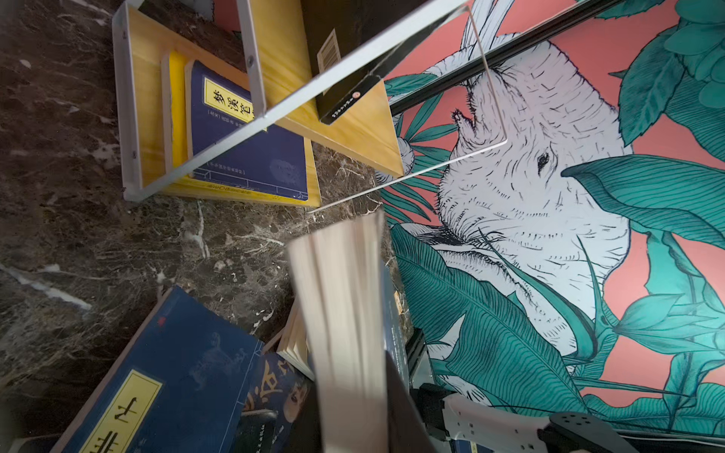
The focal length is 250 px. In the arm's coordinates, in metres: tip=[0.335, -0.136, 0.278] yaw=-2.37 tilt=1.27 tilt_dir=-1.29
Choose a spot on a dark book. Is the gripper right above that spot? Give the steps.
Dark book: at (341, 24)
Spot straight below the gripper: (108, 375)
Offset right in the picture ≈ -0.011 m (as if seen from straight overhead; perspective puts the point's pixel right of the landing spot)
Offset up in the picture ≈ 0.220 m
Picture right, in the arm's axes = (cos(yaw), sin(yaw)) = (cos(-2.37), sin(-2.37)) = (-0.717, -0.697)
Picture up, in the arm's axes = (-sin(yaw), cos(yaw)) = (0.697, -0.717)
Move = offset right × picture right + offset up × picture up = -0.011 × (-0.717, -0.697) + 0.220 × (0.697, -0.717) = (0.161, -0.150) m
New position = tip + move = (0.335, -0.136) + (0.161, -0.150) = (0.496, -0.286) m
Distance to move = √(0.161² + (-0.150)²) = 0.220 m
Lined up (within 0.02 m)? 0.220 ≥ 0.02, so no
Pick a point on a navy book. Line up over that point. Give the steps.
Navy book: at (263, 165)
Spot straight below the gripper: (108, 375)
Offset right in the picture ≈ 0.071 m
Offset up in the picture ≈ 0.241 m
Picture right, in the arm's axes = (cos(yaw), sin(yaw)) = (cos(-2.37), sin(-2.37)) = (-0.717, -0.697)
Picture up, in the arm's axes = (-sin(yaw), cos(yaw)) = (0.697, -0.717)
Move = offset right × picture right + offset up × picture up = 0.071 × (-0.717, -0.697) + 0.241 × (0.697, -0.717) = (0.117, -0.222) m
New position = tip + move = (0.335, -0.136) + (0.117, -0.222) = (0.452, -0.358) m
Distance to move = √(0.117² + (-0.222)²) = 0.251 m
Already lined up (within 0.02 m)? 0.251 ≥ 0.02, so no
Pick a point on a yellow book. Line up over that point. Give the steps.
Yellow book: at (187, 187)
Spot straight below the gripper: (108, 375)
Offset right in the picture ≈ 0.000 m
Offset up in the picture ≈ 0.168 m
Picture right, in the arm's axes = (cos(yaw), sin(yaw)) = (cos(-2.37), sin(-2.37)) = (-0.717, -0.697)
Picture up, in the arm's axes = (-sin(yaw), cos(yaw)) = (0.697, -0.717)
Move = offset right × picture right + offset up × picture up = 0.000 × (-0.717, -0.697) + 0.168 × (0.697, -0.717) = (0.117, -0.120) m
New position = tip + move = (0.335, -0.136) + (0.117, -0.120) = (0.452, -0.256) m
Distance to move = √(0.117² + (-0.120)²) = 0.168 m
Already lined up (within 0.02 m)? 0.168 ≥ 0.02, so no
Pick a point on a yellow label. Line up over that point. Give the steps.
Yellow label: at (119, 423)
Spot straight below the gripper: (108, 375)
Offset right in the picture ≈ 0.018 m
Offset up in the picture ≈ -0.030 m
Picture right, in the arm's axes = (cos(yaw), sin(yaw)) = (cos(-2.37), sin(-2.37)) = (-0.717, -0.697)
Picture up, in the arm's axes = (-sin(yaw), cos(yaw)) = (0.697, -0.717)
Move = offset right × picture right + offset up × picture up = 0.018 × (-0.717, -0.697) + (-0.030) × (0.697, -0.717) = (-0.034, 0.009) m
New position = tip + move = (0.335, -0.136) + (-0.034, 0.009) = (0.301, -0.127) m
Distance to move = √((-0.034)² + 0.009²) = 0.035 m
Already lined up (within 0.02 m)? 0.035 ≥ 0.02, so no
